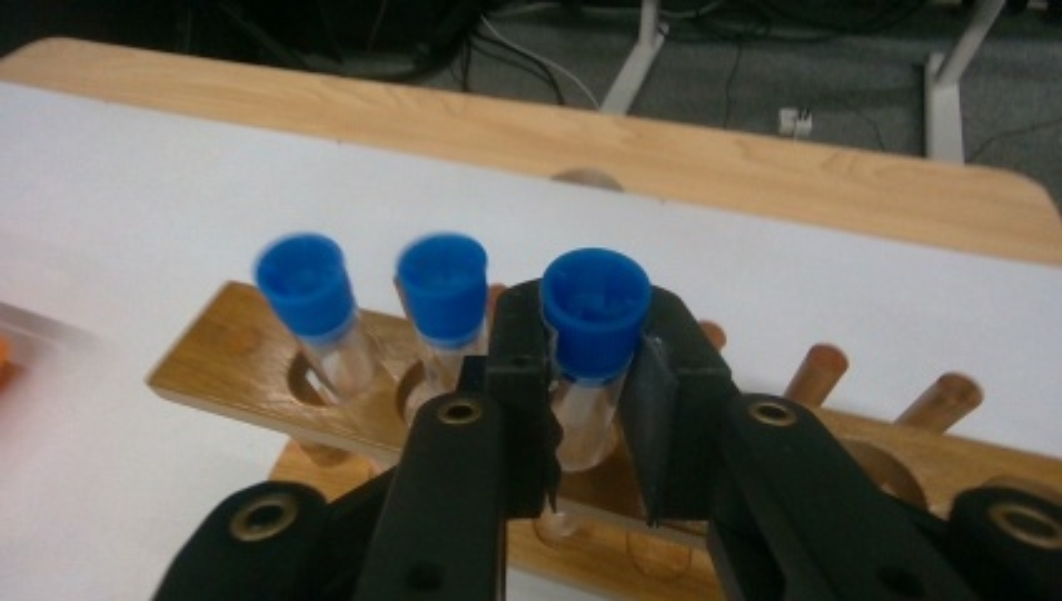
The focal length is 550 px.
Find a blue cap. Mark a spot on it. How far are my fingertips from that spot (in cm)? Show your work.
Where the fingertips would meet: at (573, 331), depth ≈ 11.2 cm
Blue cap: at (594, 281), depth ≈ 7.6 cm
Ahead = object depth − fingertip depth = 7.6 − 11.2 = -3.6 cm
Right of the fingertips ≈ 0.0 cm
Down from the fingertips ≈ -0.9 cm
Total distance = √(ahead² + right² + down²) = √((-3.6)² + 0.0² + (-0.9)²) = 3.7 cm
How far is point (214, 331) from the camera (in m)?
0.143
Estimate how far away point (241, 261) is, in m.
0.280
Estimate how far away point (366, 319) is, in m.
0.141
